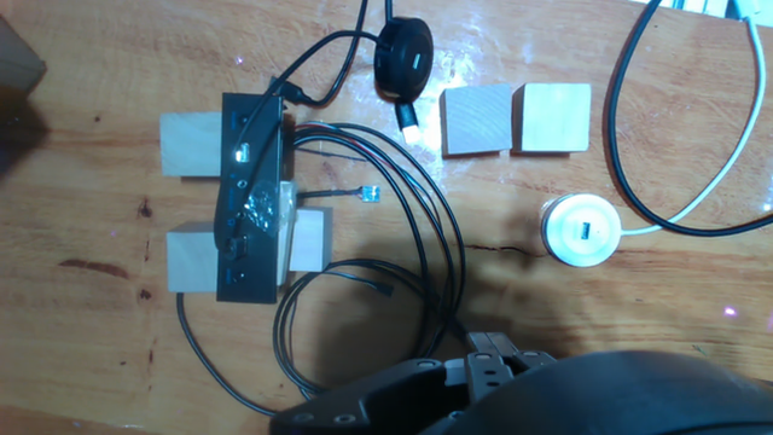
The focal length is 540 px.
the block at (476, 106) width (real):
5.2 cm
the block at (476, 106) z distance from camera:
40.6 cm
